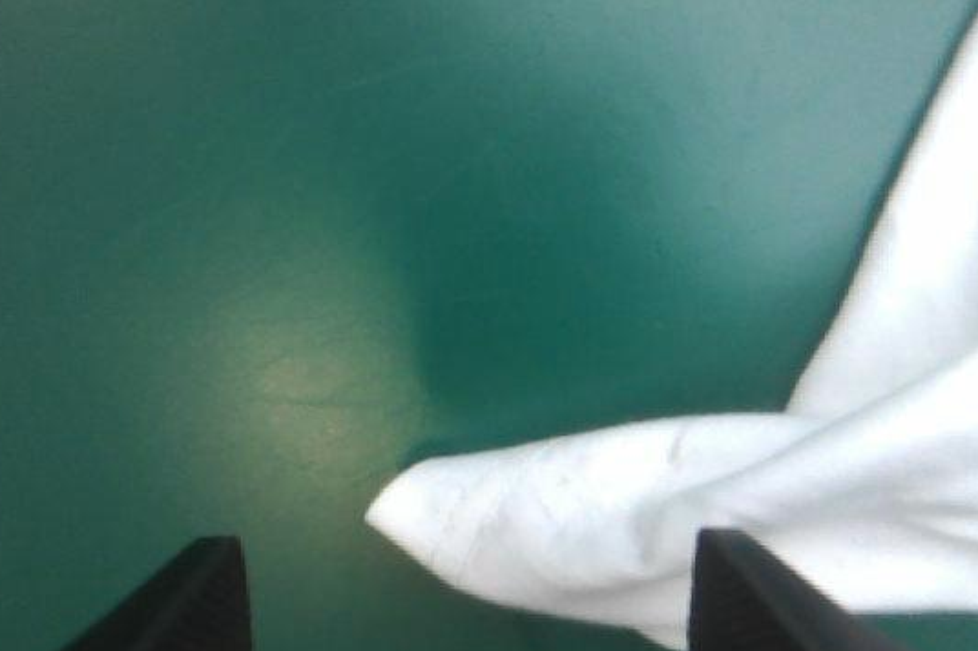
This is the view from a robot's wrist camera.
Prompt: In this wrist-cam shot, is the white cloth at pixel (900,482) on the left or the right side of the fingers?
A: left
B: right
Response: B

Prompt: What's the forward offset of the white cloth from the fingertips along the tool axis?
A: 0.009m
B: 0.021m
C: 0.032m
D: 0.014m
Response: C

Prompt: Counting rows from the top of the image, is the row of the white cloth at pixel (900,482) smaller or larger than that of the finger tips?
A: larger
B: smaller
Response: B

